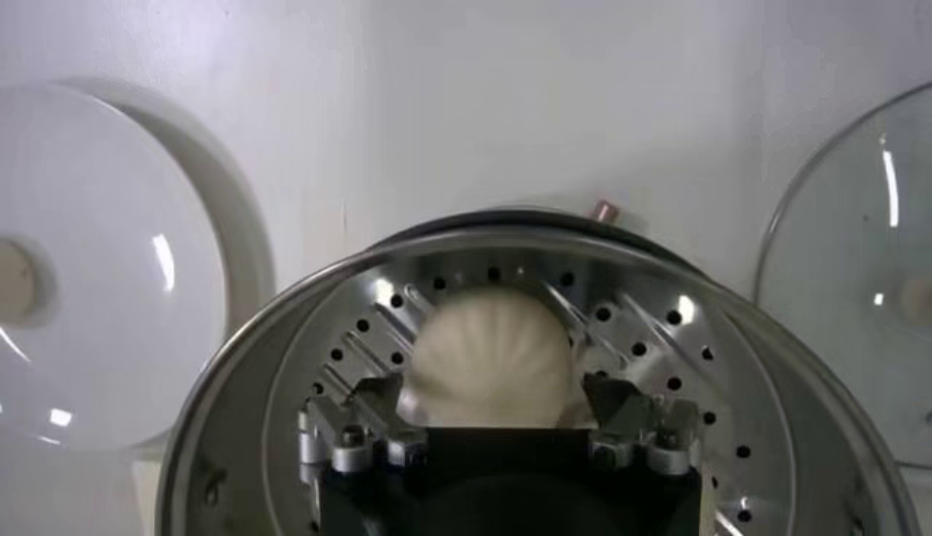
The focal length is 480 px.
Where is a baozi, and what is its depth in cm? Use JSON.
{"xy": [488, 359], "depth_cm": 23.1}
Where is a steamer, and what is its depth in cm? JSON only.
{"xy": [699, 379], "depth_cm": 23.5}
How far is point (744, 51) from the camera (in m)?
0.34
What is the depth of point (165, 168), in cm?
38.4
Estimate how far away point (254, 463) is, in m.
0.26
